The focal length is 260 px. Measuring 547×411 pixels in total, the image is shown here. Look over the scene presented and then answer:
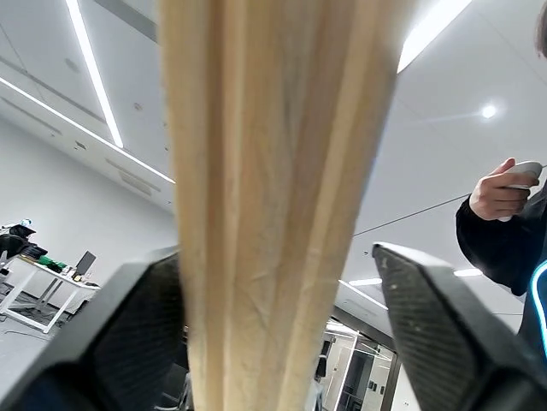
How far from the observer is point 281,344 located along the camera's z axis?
0.283 feet

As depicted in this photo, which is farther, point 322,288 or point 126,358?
point 322,288

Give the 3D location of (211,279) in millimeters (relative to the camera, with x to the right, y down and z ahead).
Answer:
(-20, 15, 74)

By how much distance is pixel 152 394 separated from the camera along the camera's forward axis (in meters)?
0.067

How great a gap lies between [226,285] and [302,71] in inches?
2.23

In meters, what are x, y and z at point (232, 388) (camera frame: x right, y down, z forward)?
(-0.017, 0.057, 0.091)

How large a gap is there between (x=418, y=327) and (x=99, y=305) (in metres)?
0.077

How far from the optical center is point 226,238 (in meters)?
0.069

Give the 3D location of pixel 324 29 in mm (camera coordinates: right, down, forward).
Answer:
(8, -38, 50)

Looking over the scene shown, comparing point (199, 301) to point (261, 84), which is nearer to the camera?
point (261, 84)

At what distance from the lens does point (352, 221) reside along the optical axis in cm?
7.2

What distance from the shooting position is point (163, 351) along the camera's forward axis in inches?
2.81

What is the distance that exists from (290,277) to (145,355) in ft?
0.135

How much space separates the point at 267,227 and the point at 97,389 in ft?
0.160

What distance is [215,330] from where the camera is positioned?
81mm

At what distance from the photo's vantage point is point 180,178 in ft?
0.212

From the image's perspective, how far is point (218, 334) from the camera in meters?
0.082

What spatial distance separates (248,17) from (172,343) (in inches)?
3.29

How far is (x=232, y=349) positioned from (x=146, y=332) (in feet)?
0.101

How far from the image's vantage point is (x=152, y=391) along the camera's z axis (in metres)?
0.066
